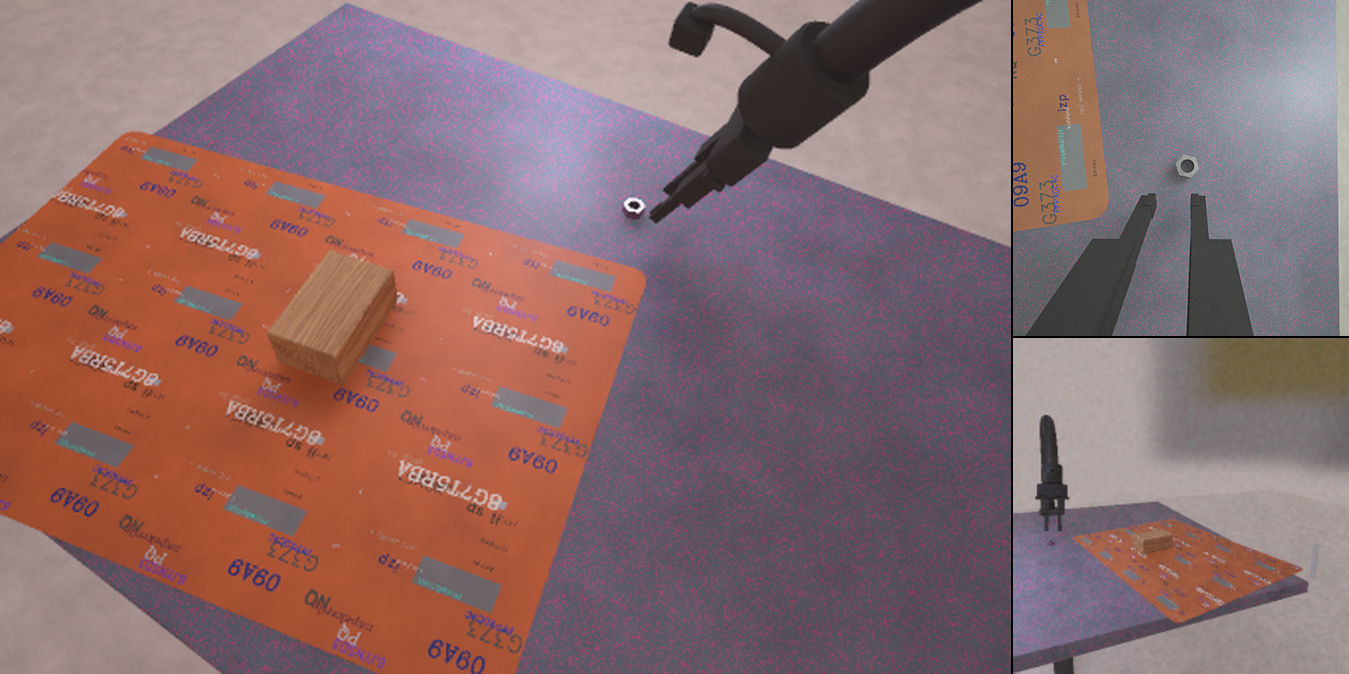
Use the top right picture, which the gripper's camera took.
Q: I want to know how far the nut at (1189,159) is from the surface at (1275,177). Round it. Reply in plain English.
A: The estimated distance from the surface at (1275,177) to the nut at (1189,159) is 9 cm.
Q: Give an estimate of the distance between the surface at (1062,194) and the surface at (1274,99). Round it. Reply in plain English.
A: The segment joining the surface at (1062,194) and the surface at (1274,99) has a length of 22 cm.
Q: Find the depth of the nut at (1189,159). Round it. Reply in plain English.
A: The distance between the lens and the nut at (1189,159) is 19 cm.
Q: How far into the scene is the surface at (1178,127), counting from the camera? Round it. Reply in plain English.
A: Relative to the camera, the surface at (1178,127) sits at a depth of 20 cm.
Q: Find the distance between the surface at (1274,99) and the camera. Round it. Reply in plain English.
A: The range from the camera to the surface at (1274,99) is 21 cm.
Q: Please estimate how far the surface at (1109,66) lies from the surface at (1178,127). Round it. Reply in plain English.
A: The real-world distance between the surface at (1109,66) and the surface at (1178,127) is approximately 9 cm.
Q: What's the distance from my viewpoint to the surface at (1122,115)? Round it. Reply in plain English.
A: The surface at (1122,115) appears at a camera distance of 20 cm.
